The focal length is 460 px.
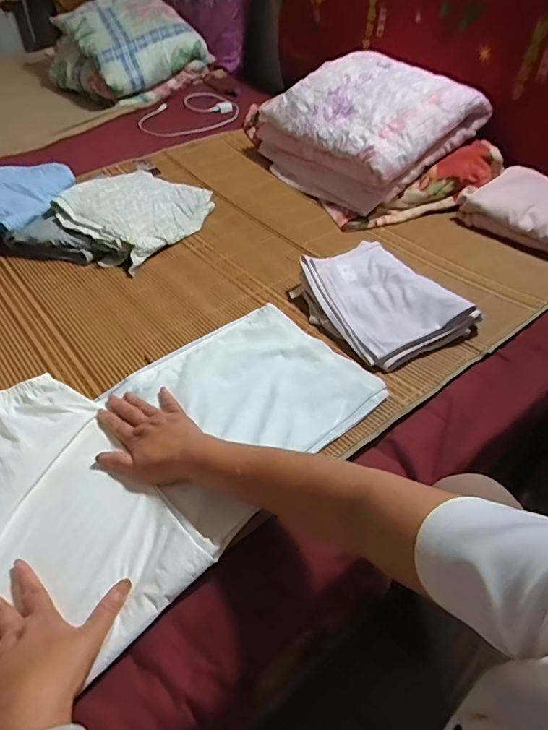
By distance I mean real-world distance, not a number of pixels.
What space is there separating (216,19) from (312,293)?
4.443ft

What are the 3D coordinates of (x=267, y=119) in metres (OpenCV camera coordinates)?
(-0.016, -0.624, 1.179)

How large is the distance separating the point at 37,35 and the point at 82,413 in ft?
7.601

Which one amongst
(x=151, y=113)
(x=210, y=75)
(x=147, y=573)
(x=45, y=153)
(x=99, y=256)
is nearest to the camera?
(x=147, y=573)

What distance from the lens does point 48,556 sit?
0.495 metres

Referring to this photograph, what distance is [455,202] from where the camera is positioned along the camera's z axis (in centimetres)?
100.0

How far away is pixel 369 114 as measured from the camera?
103.5 centimetres

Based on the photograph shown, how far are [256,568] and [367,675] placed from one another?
14.36 inches

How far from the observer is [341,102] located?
3.510ft

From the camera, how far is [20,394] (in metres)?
0.624

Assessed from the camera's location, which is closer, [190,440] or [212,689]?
[212,689]

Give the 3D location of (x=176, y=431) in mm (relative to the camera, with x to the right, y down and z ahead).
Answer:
(-117, 80, 556)

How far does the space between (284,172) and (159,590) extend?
106.5 cm

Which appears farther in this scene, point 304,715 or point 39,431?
point 304,715

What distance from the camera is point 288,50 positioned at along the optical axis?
1.481m

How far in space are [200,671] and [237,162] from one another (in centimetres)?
109.3

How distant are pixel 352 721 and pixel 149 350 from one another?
0.646 meters

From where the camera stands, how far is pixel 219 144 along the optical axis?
47.63 inches

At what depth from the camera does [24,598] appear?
1.498ft

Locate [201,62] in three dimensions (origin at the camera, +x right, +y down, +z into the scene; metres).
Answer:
(-0.235, -0.979, 1.502)

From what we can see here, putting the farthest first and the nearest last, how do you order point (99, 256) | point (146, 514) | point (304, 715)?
1. point (99, 256)
2. point (304, 715)
3. point (146, 514)

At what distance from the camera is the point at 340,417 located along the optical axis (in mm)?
622

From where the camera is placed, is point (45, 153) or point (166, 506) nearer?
point (166, 506)
